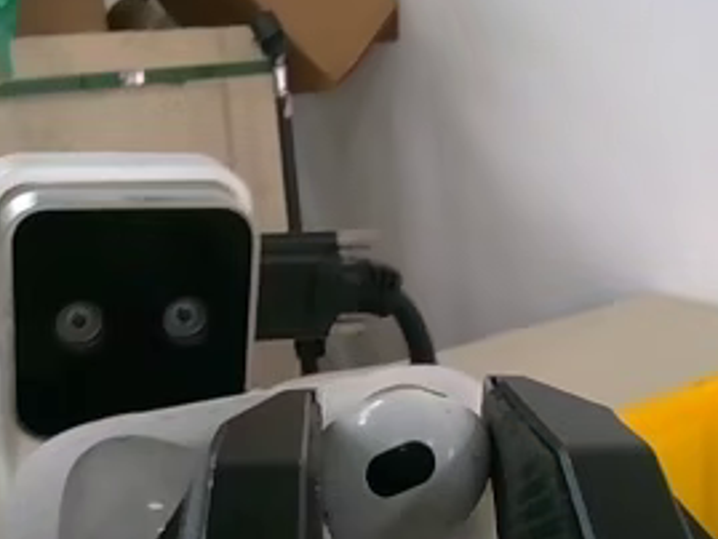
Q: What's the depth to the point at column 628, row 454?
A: 7.8 centimetres
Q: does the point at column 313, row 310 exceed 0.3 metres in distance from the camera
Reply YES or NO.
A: NO
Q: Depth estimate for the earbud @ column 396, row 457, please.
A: 9.4 centimetres
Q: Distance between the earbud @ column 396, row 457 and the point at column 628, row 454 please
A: 2.3 centimetres
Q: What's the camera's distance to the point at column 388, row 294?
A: 21.4 centimetres
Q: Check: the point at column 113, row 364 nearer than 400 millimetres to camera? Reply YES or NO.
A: YES
